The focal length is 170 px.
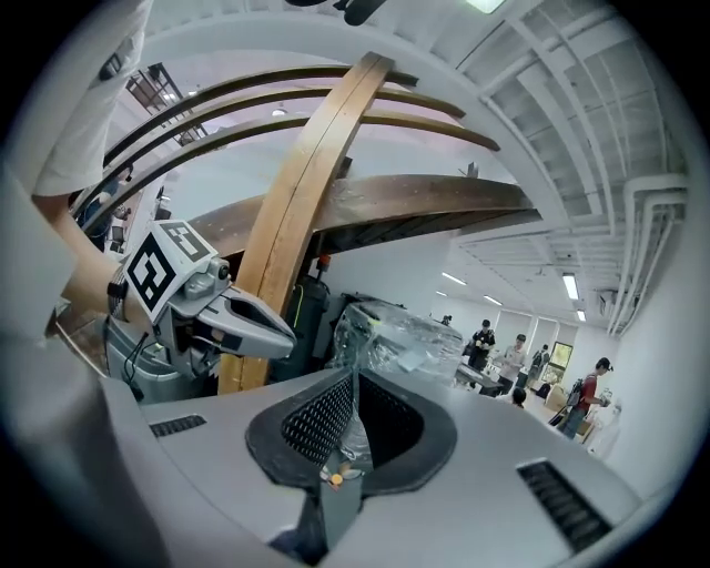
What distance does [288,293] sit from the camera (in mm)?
499

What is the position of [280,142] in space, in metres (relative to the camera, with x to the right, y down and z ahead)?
(-0.934, -1.721, 1.563)

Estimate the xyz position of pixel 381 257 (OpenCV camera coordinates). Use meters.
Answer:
(0.290, -0.325, 2.016)

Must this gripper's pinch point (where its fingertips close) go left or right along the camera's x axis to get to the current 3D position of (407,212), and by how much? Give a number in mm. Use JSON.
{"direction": "right", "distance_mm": 231}

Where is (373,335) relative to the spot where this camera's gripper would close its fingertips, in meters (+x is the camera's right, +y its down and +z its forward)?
(0.077, 0.171, 0.610)

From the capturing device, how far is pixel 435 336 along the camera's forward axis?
76.0 centimetres

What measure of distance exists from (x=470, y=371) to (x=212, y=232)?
2940 millimetres

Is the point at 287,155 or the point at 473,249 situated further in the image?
the point at 473,249

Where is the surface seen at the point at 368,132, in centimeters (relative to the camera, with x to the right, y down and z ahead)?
(15.7, -207.6, 182.3)

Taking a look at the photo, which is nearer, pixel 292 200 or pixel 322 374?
pixel 322 374

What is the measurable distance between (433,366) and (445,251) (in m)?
2.083

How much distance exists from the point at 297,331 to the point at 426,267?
6.199ft

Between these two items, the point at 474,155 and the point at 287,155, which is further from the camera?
the point at 474,155

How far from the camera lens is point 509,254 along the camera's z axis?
2.352 m

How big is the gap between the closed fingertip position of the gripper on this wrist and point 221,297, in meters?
0.165

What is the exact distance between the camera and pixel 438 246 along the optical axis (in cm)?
229.6

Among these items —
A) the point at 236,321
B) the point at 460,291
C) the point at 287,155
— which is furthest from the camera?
the point at 460,291

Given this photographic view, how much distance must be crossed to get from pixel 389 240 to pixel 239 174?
6.459 feet

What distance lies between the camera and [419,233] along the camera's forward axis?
2.102 metres

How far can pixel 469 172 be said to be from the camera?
2.413 meters

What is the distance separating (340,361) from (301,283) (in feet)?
1.720

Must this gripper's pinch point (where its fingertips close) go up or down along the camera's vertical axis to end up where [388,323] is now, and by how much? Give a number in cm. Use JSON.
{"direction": "down", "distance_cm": 12.3}

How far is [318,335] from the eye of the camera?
185.5cm

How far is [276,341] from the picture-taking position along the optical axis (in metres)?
0.166

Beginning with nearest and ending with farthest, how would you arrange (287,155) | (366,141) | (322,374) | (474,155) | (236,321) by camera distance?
(322,374) → (236,321) → (287,155) → (366,141) → (474,155)

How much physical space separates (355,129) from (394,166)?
1886mm

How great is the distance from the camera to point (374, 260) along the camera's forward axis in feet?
6.543
